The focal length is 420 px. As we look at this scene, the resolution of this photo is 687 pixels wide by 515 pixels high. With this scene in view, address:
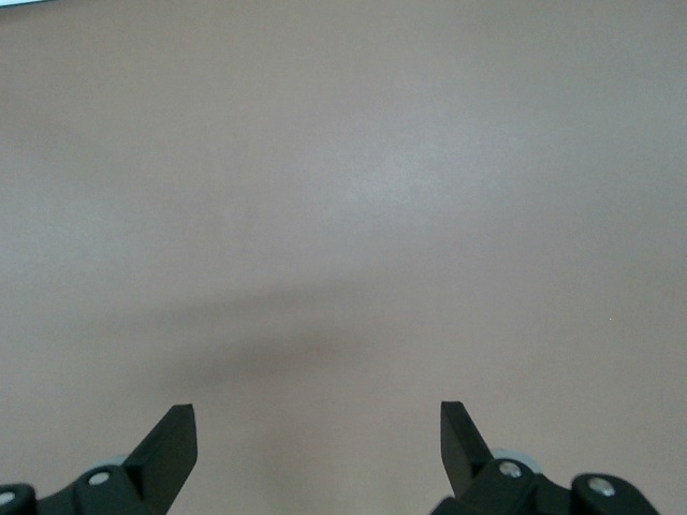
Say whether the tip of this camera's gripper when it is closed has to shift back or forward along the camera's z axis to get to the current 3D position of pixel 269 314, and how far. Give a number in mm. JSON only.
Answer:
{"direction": "forward", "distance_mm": 482}

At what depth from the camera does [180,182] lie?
63.3 cm

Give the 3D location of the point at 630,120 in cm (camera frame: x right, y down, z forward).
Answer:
(42.6, -20.7, 61.5)

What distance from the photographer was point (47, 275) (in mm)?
644

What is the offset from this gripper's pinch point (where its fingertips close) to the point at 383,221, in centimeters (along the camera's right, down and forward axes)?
(6.8, -11.7, 47.1)

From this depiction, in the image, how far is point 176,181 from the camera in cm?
63.3

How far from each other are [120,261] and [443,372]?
0.532 m

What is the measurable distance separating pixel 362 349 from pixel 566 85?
1.649 ft

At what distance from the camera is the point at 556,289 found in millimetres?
634

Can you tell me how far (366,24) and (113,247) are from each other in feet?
1.685

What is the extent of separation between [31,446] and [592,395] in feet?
2.929

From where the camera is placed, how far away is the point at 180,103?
0.624 metres

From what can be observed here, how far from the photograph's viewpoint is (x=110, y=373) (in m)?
0.651

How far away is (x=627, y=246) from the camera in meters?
0.628

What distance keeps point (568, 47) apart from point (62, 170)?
78.7 centimetres

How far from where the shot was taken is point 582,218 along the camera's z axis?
0.626 m

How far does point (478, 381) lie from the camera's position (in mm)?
645

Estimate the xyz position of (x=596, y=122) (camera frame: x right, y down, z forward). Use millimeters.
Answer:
(375, -204, 617)

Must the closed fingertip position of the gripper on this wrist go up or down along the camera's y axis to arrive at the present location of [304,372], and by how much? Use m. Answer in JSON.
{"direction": "down", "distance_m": 0.118}

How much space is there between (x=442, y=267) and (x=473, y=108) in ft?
0.795

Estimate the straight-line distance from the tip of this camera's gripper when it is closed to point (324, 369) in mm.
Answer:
499

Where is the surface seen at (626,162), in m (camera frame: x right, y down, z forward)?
(0.422, -0.146, 0.620)

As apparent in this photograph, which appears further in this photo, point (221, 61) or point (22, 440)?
point (22, 440)
